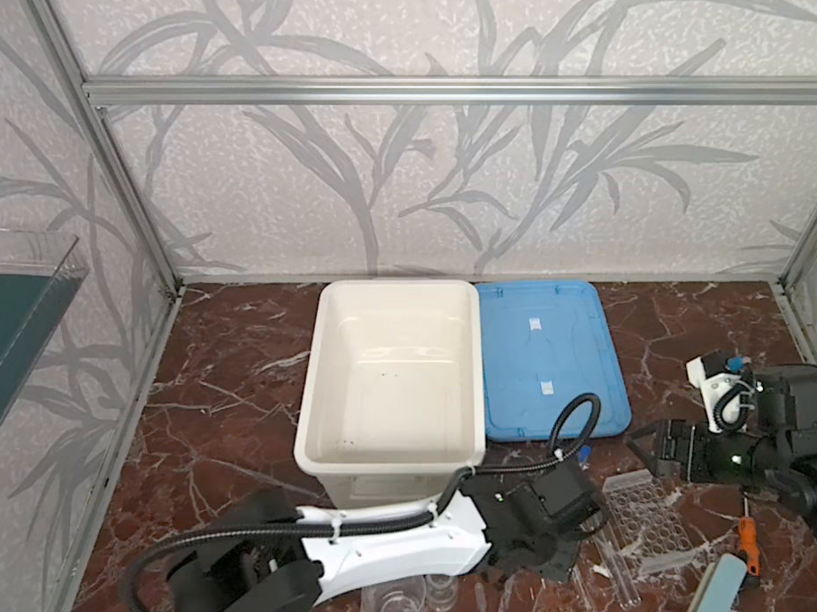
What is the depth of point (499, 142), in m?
1.064
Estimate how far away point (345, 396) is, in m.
1.058
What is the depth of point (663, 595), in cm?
86.7
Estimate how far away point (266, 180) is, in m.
1.110
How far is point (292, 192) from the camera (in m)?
1.136
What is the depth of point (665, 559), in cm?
88.4
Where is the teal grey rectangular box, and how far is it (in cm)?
(720, 590), 81.5 cm
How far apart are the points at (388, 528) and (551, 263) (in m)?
0.828
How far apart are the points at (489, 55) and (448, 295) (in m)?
0.357
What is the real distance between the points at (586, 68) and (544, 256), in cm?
37.1
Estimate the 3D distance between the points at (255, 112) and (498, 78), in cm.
38.0
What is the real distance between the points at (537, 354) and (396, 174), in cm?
39.0
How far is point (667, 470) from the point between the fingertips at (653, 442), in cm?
9.2
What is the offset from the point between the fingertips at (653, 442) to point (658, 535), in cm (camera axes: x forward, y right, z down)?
8.7, 3.3, 14.1
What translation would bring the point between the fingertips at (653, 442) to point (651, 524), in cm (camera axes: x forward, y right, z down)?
10.7, 3.1, 13.1
